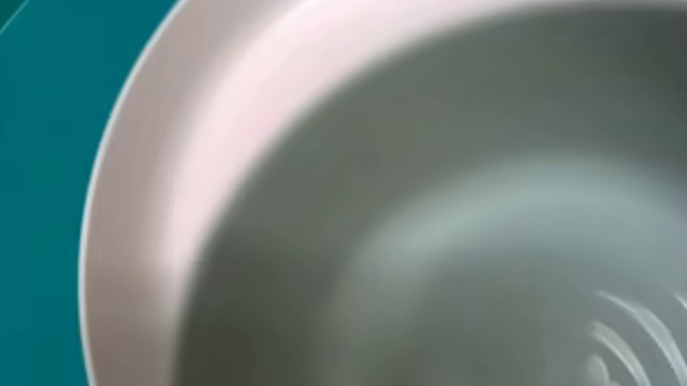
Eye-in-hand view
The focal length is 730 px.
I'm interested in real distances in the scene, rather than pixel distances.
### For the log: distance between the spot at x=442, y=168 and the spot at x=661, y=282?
0.05 meters

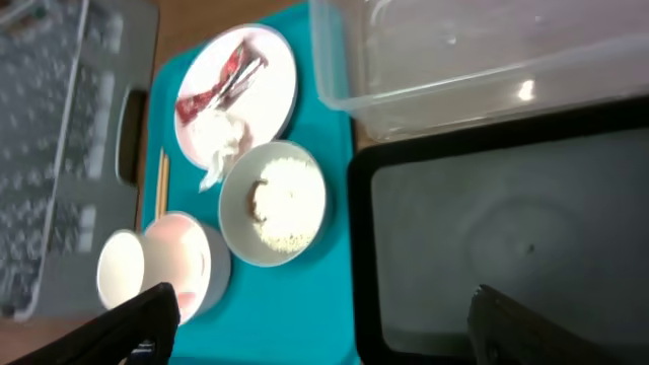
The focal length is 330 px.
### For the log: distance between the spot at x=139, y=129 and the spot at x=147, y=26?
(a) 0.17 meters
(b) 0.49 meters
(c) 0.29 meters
a

